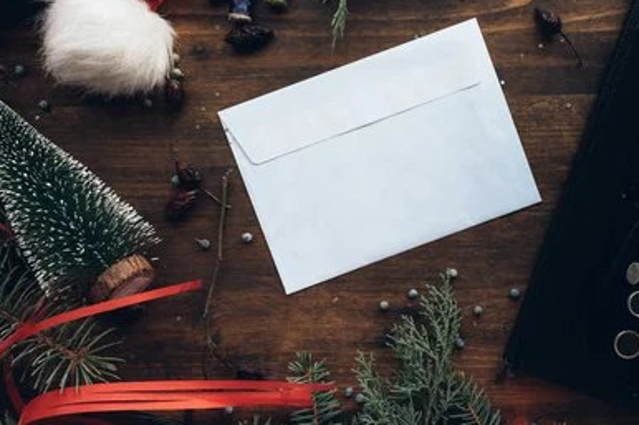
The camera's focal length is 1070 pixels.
Need depth of the white envelope near 379,156 from the camera.
~64.7 centimeters
Tell me how far it is between the white envelope near 379,156 and the white fur pompom near 105,38.
~17.2 centimeters
Guess how far the miniature frosted christmas tree near 63,212 is from the lens.
~57.9 centimeters
Distance, the miniature frosted christmas tree near 63,212 to the cut wooden log end near 123,280?
~5.0 centimeters
